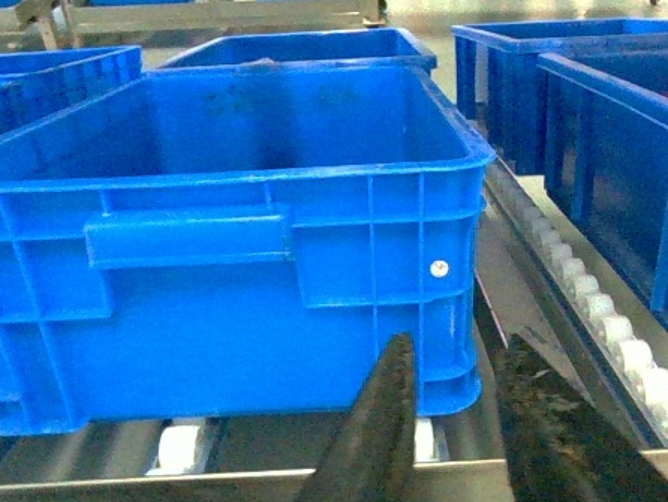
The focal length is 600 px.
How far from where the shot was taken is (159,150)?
72.7 cm

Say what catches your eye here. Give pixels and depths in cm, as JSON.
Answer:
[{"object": "crate", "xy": [184, 276], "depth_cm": 32.6}]

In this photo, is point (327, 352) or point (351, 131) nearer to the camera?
point (327, 352)

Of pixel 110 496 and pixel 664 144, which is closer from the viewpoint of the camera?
pixel 110 496

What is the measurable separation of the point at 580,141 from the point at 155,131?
0.48 meters

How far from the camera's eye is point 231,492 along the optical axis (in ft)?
1.04

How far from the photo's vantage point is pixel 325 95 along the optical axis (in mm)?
706

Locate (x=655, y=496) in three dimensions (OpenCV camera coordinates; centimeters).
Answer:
(3.4, 2.6, 6.1)

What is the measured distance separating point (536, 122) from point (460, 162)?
1.636ft

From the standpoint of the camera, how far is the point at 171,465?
0.38 metres

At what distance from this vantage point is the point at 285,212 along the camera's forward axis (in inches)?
11.94

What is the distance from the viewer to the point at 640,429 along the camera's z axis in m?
0.40

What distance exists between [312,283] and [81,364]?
0.15 meters

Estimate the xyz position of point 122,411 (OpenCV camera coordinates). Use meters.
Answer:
(-0.129, 0.098, 0.373)

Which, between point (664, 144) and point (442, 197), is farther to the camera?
point (664, 144)

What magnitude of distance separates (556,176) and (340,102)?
0.27 metres

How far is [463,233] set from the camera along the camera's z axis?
0.32m

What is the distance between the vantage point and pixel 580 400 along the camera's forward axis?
3.10 inches
